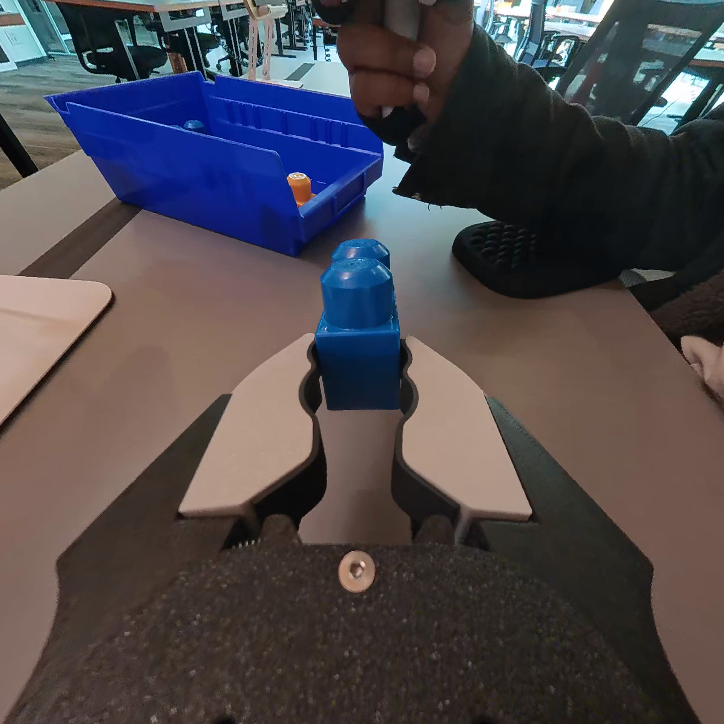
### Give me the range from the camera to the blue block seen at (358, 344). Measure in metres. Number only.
0.114

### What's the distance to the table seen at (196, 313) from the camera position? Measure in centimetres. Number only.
26.8

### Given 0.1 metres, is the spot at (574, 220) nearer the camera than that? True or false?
False.

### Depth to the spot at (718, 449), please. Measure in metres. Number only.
0.210

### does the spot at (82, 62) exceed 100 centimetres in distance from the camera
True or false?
True.

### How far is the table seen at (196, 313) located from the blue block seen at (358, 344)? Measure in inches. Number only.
8.4

